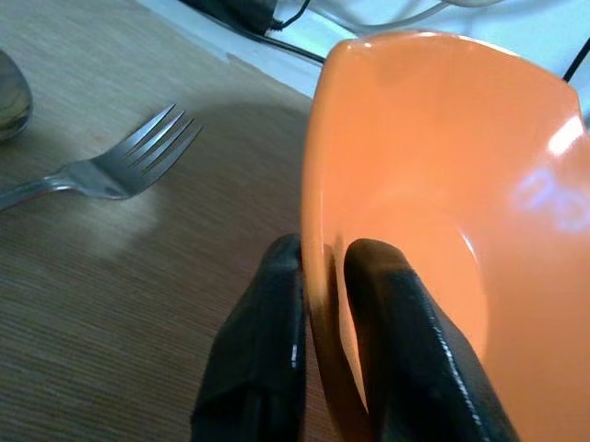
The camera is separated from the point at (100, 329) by 0.117m.
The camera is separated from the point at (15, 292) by 0.113m.
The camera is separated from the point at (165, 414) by 0.110m.
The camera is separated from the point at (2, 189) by 0.133m.
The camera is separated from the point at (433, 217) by 0.175m.
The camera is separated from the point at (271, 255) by 0.083m.
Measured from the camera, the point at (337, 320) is 0.079m away.
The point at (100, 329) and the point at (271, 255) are 0.071m apart.
